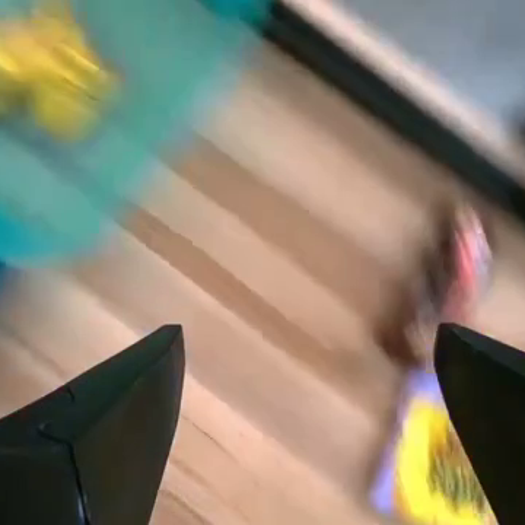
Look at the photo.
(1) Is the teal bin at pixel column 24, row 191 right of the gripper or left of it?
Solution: I'm going with left.
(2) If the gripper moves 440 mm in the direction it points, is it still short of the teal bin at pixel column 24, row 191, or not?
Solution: No.
